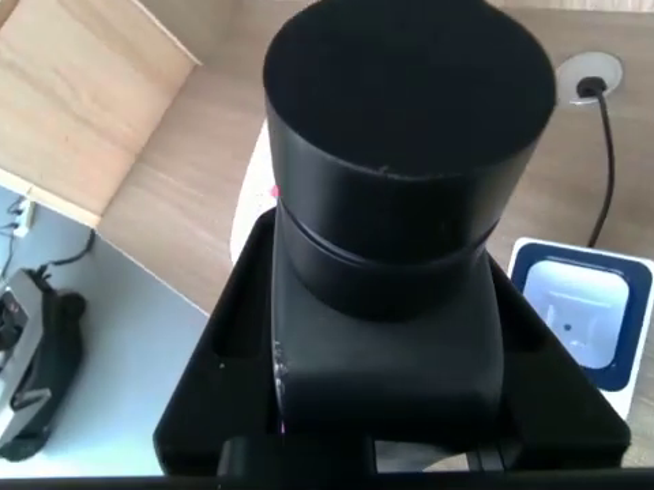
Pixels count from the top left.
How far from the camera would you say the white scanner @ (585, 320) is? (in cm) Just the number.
30.9
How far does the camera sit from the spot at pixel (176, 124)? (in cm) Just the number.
74.2
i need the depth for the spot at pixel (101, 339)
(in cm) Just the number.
162.4
